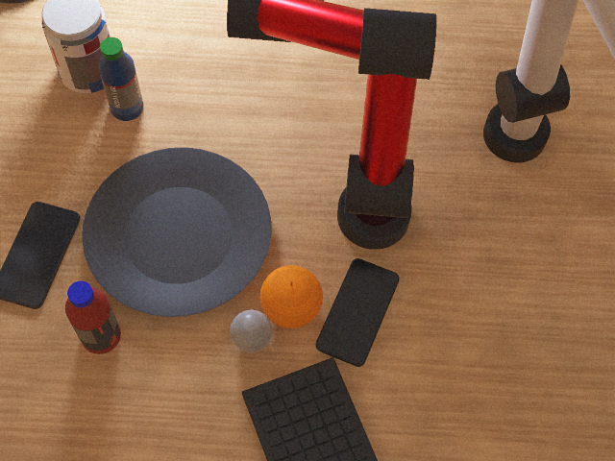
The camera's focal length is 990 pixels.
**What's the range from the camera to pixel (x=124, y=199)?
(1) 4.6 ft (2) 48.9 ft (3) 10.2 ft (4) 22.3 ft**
(1) 4.6 ft

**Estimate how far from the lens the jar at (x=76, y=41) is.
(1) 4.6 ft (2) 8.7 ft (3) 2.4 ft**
(1) 4.6 ft

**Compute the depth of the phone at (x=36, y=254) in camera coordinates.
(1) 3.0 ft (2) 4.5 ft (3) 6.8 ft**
(2) 4.5 ft

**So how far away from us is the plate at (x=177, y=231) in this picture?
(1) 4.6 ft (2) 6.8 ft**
(1) 4.6 ft

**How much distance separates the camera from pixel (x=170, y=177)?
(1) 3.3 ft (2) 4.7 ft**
(2) 4.7 ft

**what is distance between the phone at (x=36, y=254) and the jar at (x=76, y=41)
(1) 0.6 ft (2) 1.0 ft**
(2) 1.0 ft

